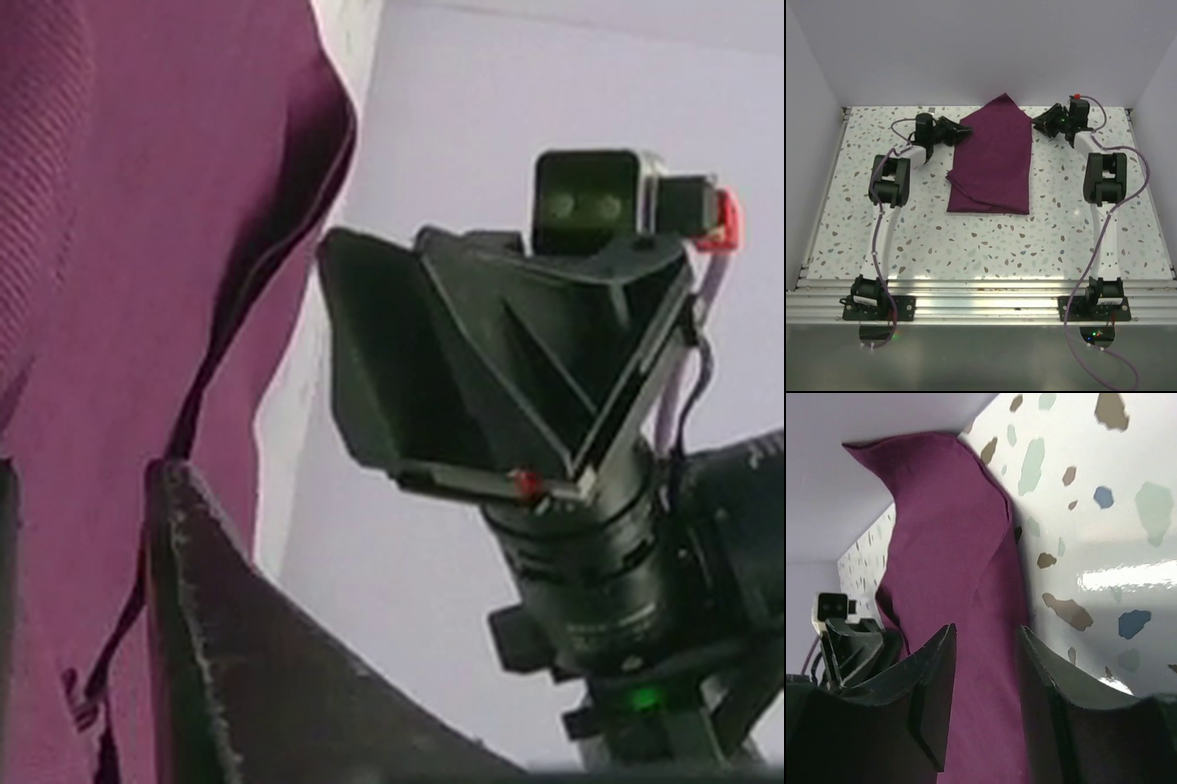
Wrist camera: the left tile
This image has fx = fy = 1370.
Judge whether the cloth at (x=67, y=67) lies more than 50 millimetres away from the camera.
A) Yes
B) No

A

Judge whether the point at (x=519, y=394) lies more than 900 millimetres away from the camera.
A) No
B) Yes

A

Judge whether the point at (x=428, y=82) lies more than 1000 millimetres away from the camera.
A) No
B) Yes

A

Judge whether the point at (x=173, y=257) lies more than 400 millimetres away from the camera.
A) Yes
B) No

B

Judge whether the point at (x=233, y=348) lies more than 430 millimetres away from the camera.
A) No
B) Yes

A

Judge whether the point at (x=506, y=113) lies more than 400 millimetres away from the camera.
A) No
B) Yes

B

